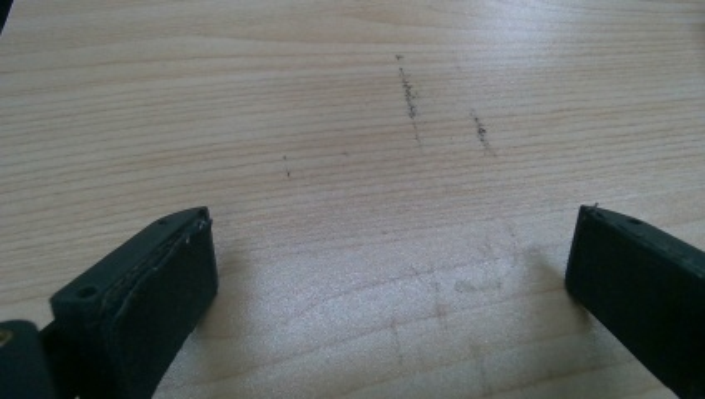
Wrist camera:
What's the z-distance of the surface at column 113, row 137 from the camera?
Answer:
118 millimeters
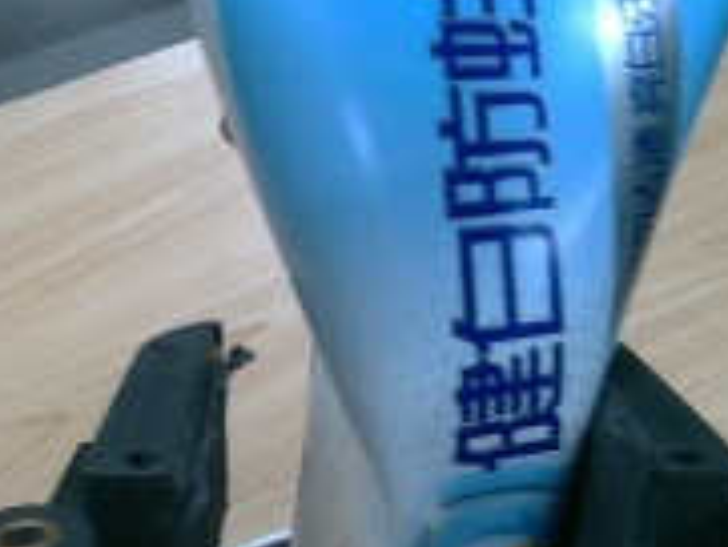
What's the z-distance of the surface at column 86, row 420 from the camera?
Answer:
268 millimeters
